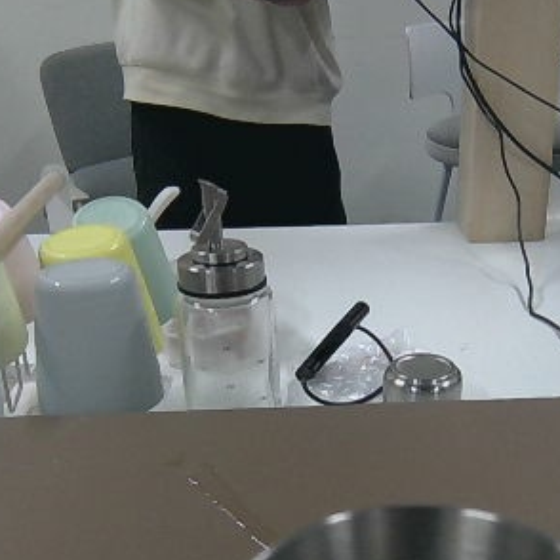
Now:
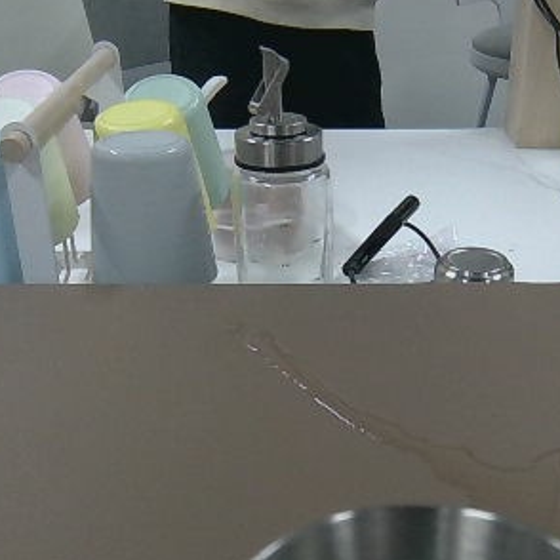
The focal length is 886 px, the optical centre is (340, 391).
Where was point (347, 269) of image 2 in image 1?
[300, 375]
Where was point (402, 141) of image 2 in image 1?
[357, 238]
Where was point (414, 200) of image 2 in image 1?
[363, 306]
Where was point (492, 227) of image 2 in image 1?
[444, 325]
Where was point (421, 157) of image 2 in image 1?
[376, 253]
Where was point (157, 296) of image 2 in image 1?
[99, 427]
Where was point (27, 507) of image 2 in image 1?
out of view
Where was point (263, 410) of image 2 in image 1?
[201, 551]
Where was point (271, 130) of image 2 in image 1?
[212, 258]
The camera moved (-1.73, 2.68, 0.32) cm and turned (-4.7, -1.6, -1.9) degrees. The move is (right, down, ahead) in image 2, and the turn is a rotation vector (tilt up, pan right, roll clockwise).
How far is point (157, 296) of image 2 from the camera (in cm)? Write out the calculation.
Match in image 1: (99, 427)
Lens distortion: small
Without the rotation = (99, 427) rotated by (4.7, 1.6, 1.9) degrees = (125, 347)
Parallax in y = 347 - 296 = 51 px
Pixels from centre = 347 - 391 = -44 px
Depth = (focal length × move down - pixels from centre × move ahead) / parallax = (886 × 2.68 - (-44) × 0.32) / 51 = (2374.48 - (-14.08)) / 51 = 2388.56 / 51 = 46.8 cm
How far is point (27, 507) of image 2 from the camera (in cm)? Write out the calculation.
Match in image 1: out of view, so can't triangulate
Depth by eye ≈ 31.6 cm
